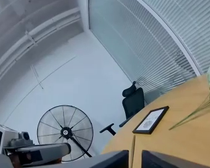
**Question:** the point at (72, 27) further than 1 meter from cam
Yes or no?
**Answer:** Yes.

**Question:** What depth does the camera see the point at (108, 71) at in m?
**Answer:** 1.71

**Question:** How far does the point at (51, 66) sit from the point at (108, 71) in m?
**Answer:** 1.13

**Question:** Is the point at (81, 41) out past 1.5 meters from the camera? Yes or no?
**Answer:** Yes.

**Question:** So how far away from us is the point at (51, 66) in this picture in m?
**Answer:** 1.87

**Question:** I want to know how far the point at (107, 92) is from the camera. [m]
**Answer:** 1.63

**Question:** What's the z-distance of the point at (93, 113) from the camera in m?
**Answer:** 1.58

